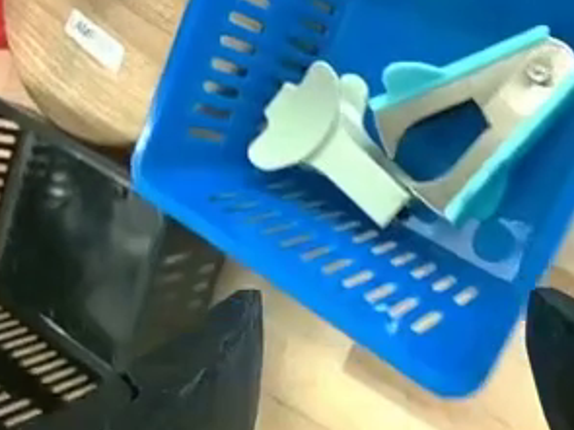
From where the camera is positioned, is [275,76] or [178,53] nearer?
[178,53]

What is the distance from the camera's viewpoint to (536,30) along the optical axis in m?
0.16

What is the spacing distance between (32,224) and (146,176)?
5.32 inches

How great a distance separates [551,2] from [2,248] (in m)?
0.25

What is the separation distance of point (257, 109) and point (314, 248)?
0.05 meters

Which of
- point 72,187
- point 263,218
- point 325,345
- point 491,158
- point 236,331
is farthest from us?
point 72,187

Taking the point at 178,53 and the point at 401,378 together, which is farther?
the point at 401,378

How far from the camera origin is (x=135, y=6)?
21.6cm

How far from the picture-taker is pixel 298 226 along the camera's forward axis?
7.10 inches

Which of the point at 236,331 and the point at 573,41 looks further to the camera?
the point at 573,41

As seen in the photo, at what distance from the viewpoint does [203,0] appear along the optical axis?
0.17 metres

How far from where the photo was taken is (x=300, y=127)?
18.3 centimetres

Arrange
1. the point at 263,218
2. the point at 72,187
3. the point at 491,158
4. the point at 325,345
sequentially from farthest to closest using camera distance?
the point at 72,187
the point at 325,345
the point at 263,218
the point at 491,158

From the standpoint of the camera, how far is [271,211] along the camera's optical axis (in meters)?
0.18

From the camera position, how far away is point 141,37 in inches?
8.45

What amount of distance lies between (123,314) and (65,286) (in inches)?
1.45

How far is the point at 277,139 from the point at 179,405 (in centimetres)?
12.6

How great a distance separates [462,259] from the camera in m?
0.18

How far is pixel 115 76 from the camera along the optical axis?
0.22m

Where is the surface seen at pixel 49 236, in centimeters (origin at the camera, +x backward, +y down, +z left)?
(-28.5, 0.9, 10.2)

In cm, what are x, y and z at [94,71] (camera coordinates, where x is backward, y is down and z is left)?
(-22.7, -5.0, 6.7)

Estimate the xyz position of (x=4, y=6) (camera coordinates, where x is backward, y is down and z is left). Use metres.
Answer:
(-0.257, -0.082, 0.110)

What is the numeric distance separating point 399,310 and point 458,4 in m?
0.09
